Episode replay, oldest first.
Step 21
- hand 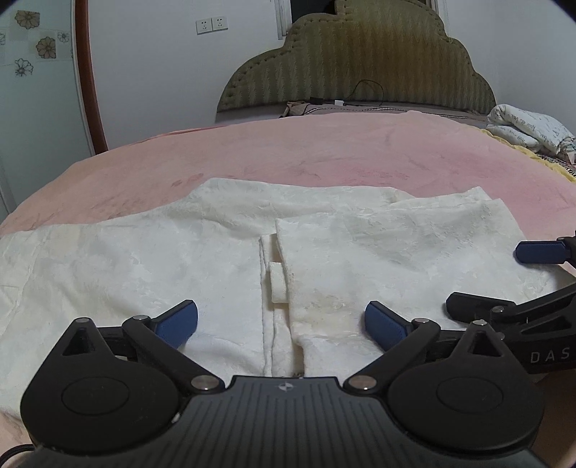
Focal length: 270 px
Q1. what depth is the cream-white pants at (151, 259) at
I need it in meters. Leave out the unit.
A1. 0.183

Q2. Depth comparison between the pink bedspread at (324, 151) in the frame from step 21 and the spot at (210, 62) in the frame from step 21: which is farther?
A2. spot at (210, 62) in the frame from step 21

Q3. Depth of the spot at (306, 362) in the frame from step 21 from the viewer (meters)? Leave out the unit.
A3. 0.122

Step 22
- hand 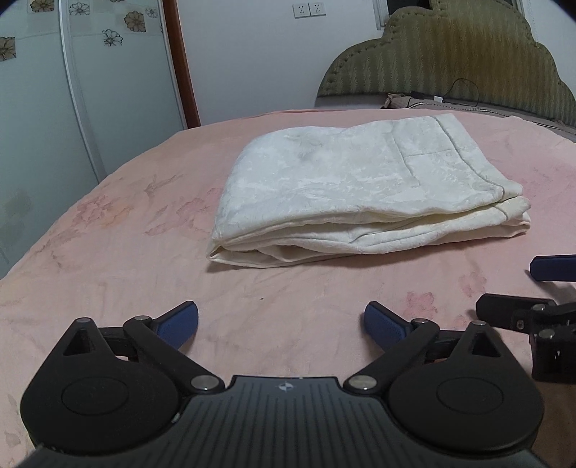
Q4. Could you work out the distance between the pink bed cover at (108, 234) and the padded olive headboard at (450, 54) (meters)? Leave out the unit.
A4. 1.733

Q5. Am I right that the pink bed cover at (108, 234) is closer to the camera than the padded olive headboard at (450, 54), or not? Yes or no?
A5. yes

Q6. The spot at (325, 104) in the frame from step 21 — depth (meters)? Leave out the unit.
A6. 1.256

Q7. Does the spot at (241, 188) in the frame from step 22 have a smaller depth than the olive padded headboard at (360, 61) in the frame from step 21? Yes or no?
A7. yes

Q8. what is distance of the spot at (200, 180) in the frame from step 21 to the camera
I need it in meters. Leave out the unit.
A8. 0.362

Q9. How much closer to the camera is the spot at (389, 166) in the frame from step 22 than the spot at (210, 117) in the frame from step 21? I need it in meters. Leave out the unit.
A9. 1.127

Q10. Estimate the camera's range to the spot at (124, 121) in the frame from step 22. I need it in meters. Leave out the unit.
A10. 0.933

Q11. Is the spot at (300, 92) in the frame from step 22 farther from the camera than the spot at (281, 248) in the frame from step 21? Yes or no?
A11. yes

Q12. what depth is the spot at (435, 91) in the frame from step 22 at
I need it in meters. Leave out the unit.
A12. 1.185

